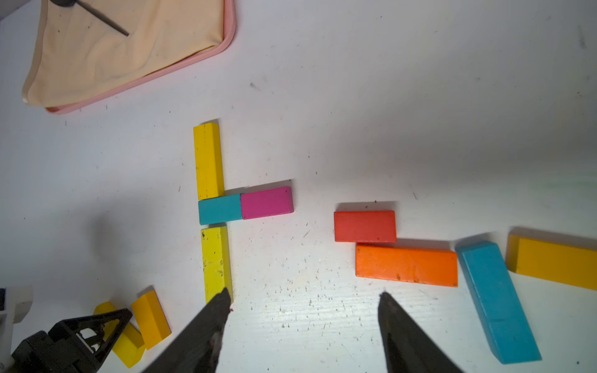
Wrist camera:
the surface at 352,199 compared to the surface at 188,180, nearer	The surface at 352,199.
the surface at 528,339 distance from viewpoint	17 cm.
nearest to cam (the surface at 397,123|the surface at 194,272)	The surface at 397,123.
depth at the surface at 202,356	8 cm.
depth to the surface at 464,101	21 cm.
